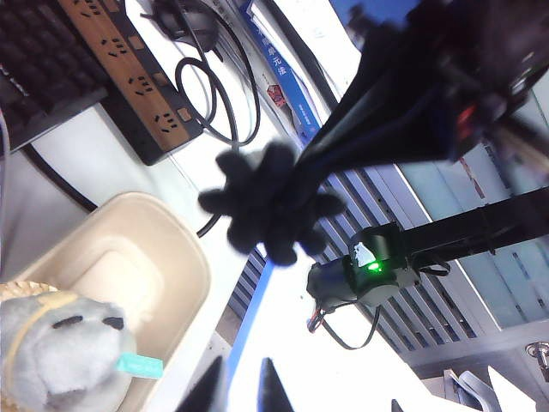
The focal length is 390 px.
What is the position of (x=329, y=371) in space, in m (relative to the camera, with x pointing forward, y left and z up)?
(0.513, -0.063, -0.215)

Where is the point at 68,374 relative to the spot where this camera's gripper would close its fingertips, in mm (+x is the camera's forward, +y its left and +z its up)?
(81, 87, -38)

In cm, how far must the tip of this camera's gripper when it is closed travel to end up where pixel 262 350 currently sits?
35.2

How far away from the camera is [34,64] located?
0.298m

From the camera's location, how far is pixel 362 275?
47.2cm

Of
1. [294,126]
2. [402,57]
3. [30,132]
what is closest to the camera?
[402,57]

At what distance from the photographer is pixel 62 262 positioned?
27.8cm

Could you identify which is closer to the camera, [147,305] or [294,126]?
[147,305]

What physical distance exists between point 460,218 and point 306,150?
0.273 m

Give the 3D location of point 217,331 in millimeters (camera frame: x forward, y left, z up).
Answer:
(386, 64, -123)

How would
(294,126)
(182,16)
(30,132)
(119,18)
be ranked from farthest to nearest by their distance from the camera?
(294,126) → (182,16) → (119,18) → (30,132)

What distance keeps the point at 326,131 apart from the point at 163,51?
0.351 metres

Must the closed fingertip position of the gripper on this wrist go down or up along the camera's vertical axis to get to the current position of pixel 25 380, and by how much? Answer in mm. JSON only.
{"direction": "down", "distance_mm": 37}

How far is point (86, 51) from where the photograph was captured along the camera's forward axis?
34.3 cm

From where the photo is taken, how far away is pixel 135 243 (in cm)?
34.1

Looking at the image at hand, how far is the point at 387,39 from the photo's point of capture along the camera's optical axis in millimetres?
212

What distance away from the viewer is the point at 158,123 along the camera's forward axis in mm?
390

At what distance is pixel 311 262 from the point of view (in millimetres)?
573

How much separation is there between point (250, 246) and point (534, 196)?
0.318 metres

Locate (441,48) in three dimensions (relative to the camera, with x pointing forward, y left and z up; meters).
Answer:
(0.196, -0.080, 0.080)

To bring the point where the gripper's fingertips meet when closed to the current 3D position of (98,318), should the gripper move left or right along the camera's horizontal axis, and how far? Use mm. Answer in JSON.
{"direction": "left", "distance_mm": 82}

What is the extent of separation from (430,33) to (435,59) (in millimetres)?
23

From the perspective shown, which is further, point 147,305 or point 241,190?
point 147,305

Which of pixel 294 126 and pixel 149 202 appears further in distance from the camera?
pixel 294 126

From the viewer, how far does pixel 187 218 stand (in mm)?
411

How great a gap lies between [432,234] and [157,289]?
296mm

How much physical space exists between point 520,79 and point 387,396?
0.545 metres
